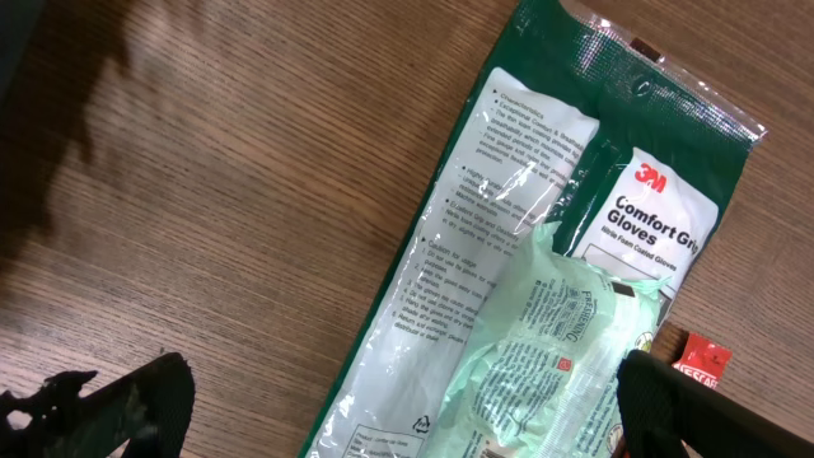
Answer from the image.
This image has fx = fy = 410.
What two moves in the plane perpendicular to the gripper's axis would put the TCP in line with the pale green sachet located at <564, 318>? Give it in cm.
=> right 5.7 centimeters / down 2.2 centimeters
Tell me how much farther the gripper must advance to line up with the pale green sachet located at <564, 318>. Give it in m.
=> approx. 0.049 meters
